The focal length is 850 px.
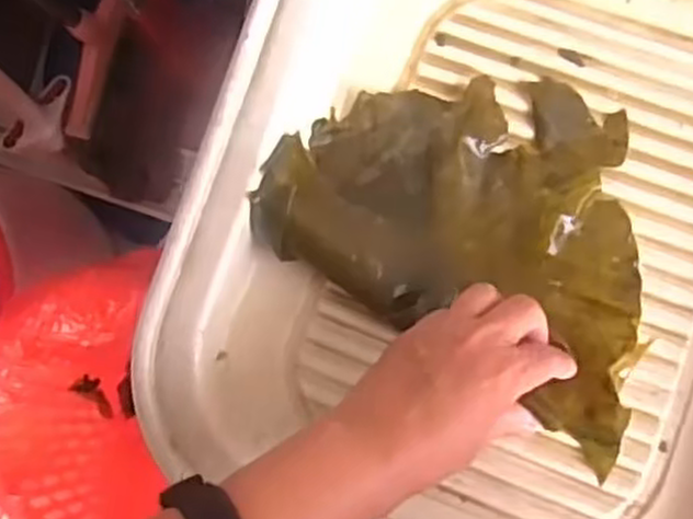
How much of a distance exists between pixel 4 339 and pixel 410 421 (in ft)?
1.68

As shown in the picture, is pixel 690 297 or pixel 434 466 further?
pixel 690 297

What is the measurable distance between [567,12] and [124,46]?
0.81 meters

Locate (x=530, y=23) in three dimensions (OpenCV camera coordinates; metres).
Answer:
(0.119, -0.154, 0.554)

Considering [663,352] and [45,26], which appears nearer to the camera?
[663,352]

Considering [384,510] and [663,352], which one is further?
[663,352]

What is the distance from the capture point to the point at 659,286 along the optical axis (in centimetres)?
50.2

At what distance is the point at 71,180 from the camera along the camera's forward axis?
1.23 m

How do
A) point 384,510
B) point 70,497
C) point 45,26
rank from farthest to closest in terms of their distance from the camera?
point 45,26
point 70,497
point 384,510

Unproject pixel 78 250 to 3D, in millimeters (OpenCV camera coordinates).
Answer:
(-405, -14, 1263)

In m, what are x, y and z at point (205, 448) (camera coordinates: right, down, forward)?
(-0.081, 0.108, 0.482)

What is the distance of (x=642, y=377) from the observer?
1.606 feet

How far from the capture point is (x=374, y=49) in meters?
0.55

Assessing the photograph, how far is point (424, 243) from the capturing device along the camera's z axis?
1.659 ft

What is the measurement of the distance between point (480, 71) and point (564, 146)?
0.237 ft

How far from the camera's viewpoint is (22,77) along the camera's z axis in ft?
4.33

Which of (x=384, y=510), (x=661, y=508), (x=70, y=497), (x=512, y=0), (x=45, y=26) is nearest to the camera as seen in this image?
(x=384, y=510)

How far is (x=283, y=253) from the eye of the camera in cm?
49.3

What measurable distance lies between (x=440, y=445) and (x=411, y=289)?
113 mm

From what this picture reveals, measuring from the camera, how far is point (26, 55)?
131.1cm

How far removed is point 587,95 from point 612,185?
0.06m

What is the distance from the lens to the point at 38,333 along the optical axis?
0.78 m

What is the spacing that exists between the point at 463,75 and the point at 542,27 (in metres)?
0.06
